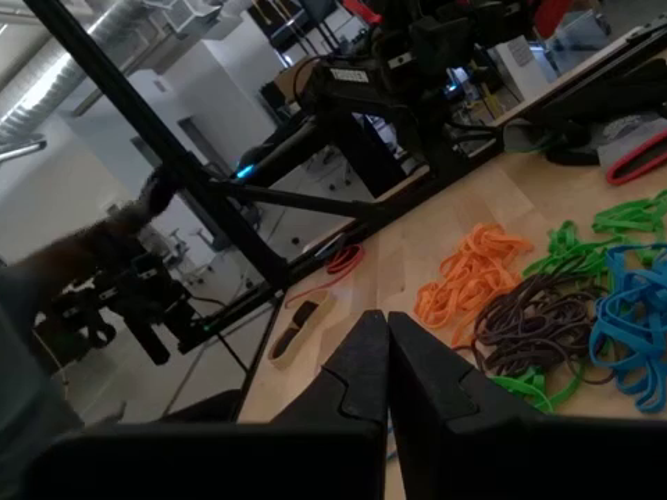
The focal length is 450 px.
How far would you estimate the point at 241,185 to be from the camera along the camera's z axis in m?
0.790

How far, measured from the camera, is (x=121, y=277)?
0.738 metres

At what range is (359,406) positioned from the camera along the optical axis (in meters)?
0.061

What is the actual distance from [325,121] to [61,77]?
351.2 cm

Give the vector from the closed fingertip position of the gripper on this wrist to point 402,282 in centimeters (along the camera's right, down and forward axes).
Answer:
(7.2, 2.2, 45.0)

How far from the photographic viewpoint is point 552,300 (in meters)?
0.345

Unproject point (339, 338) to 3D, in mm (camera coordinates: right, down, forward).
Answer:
(8, 108, 549)

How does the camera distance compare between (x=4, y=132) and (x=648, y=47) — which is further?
(x=4, y=132)

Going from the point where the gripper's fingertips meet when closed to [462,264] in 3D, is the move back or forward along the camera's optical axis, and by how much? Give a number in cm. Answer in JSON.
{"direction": "forward", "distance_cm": 35.3}

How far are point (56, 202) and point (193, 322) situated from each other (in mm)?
4296

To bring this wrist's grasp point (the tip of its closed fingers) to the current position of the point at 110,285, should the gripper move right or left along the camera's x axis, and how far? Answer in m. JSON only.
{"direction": "left", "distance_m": 0.381}

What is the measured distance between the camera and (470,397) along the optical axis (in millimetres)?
62

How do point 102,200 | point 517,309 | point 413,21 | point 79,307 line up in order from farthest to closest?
point 102,200 → point 79,307 → point 413,21 → point 517,309

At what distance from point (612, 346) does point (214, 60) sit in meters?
4.602

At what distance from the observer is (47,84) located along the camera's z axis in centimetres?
367.9

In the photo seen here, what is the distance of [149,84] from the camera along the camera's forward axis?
4359 mm

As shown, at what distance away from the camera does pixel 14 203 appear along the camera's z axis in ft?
14.528

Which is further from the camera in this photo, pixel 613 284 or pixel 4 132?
pixel 4 132

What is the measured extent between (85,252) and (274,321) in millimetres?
328

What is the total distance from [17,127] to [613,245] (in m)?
4.775

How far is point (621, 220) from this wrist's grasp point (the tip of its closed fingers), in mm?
352

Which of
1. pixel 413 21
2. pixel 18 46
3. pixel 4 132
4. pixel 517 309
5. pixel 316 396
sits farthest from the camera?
pixel 4 132

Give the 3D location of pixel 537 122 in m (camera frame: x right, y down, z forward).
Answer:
(0.266, -0.166, 0.578)

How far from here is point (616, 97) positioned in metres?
0.517

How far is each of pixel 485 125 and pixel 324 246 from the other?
351 millimetres

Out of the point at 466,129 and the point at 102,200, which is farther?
the point at 102,200

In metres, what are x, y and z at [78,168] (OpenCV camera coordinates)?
(-2.444, -0.778, 4.353)
